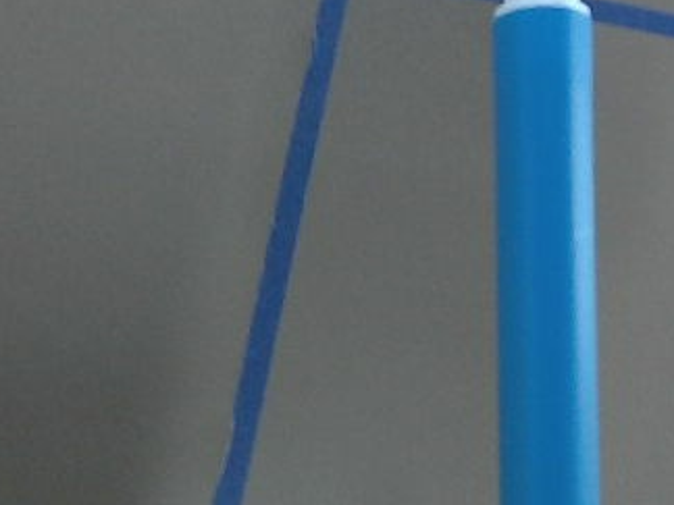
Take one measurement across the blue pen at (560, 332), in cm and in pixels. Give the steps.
Physical size ≈ 1.4 cm
Edge pixels: (499, 333), (595, 332)
Apparent size = √((595 - 499)² + (333 - 332)²) = 96 px
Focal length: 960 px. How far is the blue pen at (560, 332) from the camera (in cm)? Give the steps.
Distance from the camera = focal length · physical size / apparent size = 960 · 1.4 / 96 = 14.0 cm
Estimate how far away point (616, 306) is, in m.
0.378
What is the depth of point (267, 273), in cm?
35.8
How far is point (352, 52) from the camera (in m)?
0.374
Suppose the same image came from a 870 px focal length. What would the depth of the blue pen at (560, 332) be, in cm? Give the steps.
Distance from the camera = focal length · physical size / apparent size = 870 · 1.4 / 96 = 12.7 cm
